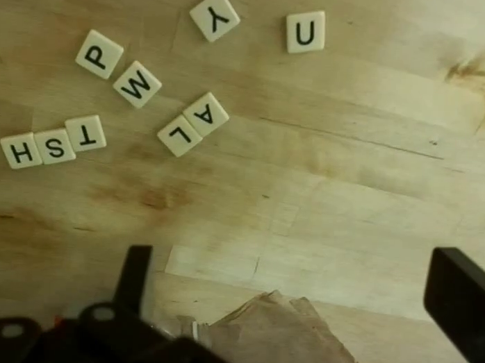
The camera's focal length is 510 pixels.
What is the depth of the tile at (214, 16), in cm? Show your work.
Actual size ≈ 1.9 cm
Endpoints: (199, 27), (231, 4)
Size in pixels = √((231 - 199)² + (27 - 4)²) = 39 px
Distance from the camera = focal length × actual size / size in pixels = 510 × 1.9 / 39 = 24.8 cm
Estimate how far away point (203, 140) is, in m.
0.290
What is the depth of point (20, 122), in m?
0.280
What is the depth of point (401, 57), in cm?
27.0
